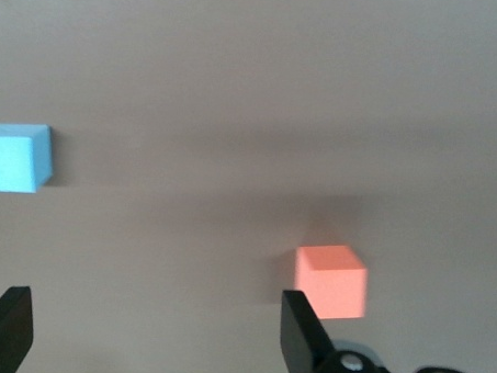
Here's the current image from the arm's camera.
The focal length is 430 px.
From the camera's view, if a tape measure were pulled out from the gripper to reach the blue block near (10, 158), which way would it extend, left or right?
left

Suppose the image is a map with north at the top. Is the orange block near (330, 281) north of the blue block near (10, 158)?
no

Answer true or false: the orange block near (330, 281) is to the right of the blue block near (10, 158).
true

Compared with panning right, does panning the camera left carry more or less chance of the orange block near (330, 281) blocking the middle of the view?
less

